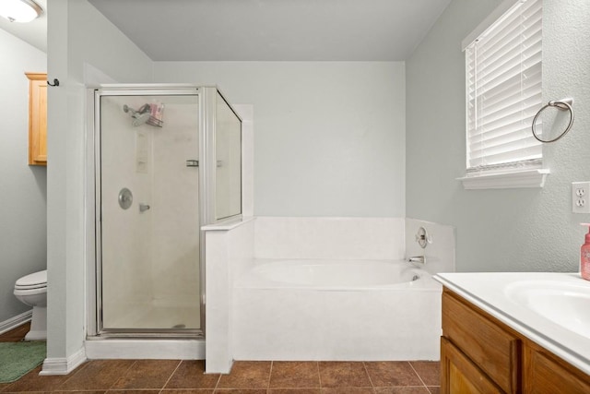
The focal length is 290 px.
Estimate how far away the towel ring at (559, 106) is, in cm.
103.2
